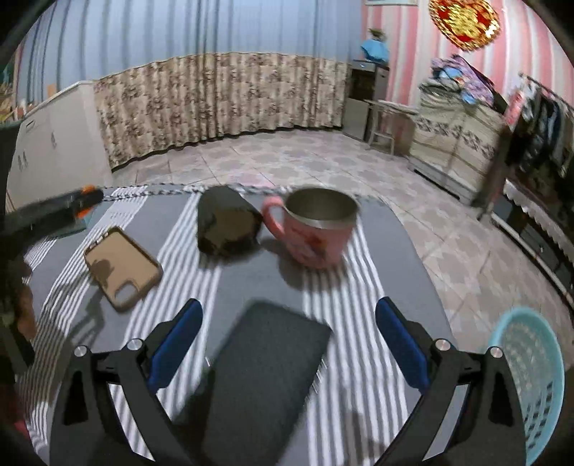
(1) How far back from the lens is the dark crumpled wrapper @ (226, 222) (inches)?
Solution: 9.0 inches
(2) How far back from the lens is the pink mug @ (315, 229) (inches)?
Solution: 7.6 inches
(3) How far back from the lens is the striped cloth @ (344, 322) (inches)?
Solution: 7.5 inches
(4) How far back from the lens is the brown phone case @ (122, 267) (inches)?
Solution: 8.5 inches
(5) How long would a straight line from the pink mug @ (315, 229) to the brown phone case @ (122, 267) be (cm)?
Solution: 23.5 centimetres
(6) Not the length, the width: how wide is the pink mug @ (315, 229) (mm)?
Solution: 100 millimetres
